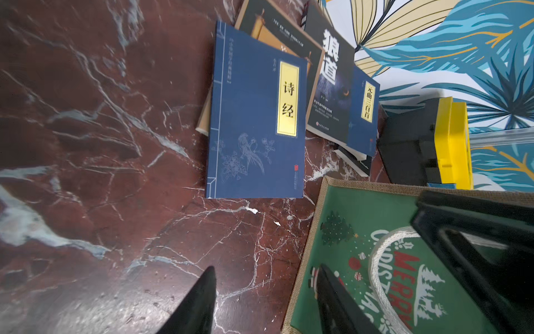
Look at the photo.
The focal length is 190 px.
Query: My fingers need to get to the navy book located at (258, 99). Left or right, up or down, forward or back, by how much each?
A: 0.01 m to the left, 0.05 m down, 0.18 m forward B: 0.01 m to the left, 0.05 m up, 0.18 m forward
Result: B
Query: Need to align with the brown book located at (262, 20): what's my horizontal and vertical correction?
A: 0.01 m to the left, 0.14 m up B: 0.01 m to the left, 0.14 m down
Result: A
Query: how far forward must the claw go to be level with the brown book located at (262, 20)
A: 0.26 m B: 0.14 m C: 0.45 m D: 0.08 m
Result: A
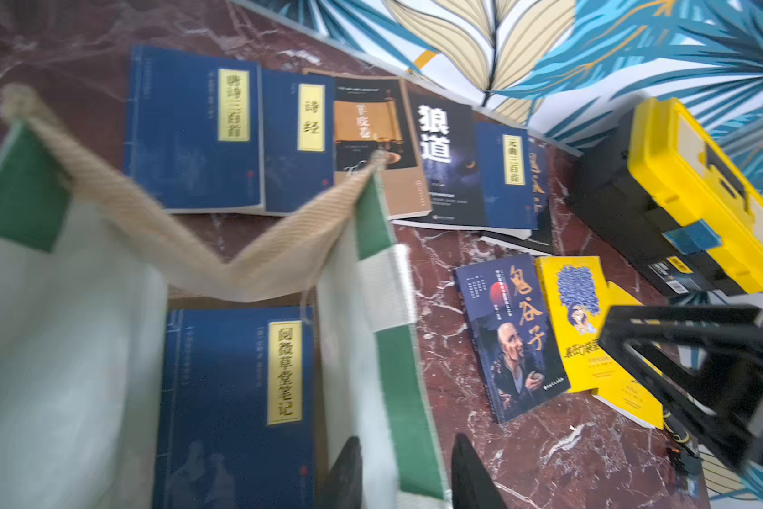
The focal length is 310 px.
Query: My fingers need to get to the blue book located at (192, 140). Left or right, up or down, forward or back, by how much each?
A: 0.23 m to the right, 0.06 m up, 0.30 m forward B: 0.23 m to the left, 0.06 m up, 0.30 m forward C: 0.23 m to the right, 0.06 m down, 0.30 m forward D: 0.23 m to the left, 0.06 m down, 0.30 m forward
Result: B
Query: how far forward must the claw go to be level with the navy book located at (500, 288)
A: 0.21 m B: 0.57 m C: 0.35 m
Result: C
